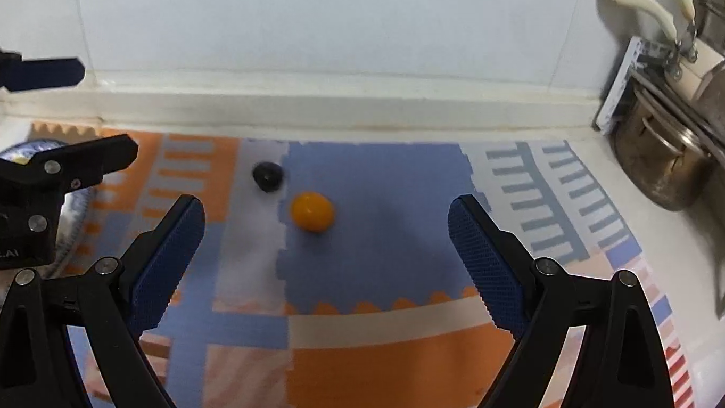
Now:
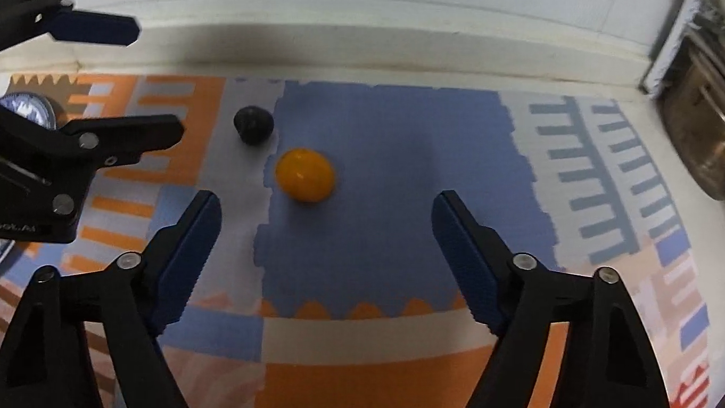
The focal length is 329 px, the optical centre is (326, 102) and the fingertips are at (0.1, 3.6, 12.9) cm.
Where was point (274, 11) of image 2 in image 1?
[280, 85]
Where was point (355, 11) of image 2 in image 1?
[344, 85]
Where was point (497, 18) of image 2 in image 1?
[458, 84]
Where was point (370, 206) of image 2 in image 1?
[362, 233]
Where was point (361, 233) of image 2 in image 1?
[357, 251]
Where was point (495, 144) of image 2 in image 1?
[458, 184]
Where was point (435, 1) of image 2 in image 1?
[407, 74]
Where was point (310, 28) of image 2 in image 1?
[308, 98]
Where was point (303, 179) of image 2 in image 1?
[311, 213]
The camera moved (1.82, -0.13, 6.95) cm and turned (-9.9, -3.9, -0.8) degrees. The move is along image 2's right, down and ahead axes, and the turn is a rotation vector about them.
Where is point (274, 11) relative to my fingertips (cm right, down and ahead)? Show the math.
In image 1: (280, 85)
Lens distortion: small
With the camera's turn undone = (280, 85) rotated by (9.9, 3.9, 0.8) degrees = (303, 27)
Shift in x = 303 - 274 = 29 px
Pixels from centre = 303 - 326 = -23 px
Depth = (focal length * move right - pixels from centre * move ahead) / shift = (329 * 1.82 - (-23) * 6.95) / 29 = (598.78 - (-159.85)) / 29 = 758.63 / 29 = 26.2 cm
Right of the camera: about -4.3 cm
Down from the camera: about -7.5 cm
From the fingertips = (right, down, depth) - fingertips = (-4.3, -7.5, 26.2) - (0.1, 3.6, 12.9) = (-4.4, -11.1, 13.3) cm
Between the fingers? no
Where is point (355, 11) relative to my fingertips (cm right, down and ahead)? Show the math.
In image 1: (344, 85)
Lens distortion: too large to triangulate
Estimated depth: about 26.9 cm
Right of the camera: about 2.5 cm
Down from the camera: about -7.7 cm
From the fingertips = (right, down, depth) - fingertips = (2.5, -7.7, 26.9) - (0.1, 3.6, 12.9) = (2.4, -11.3, 14.0) cm
Between the fingers? no
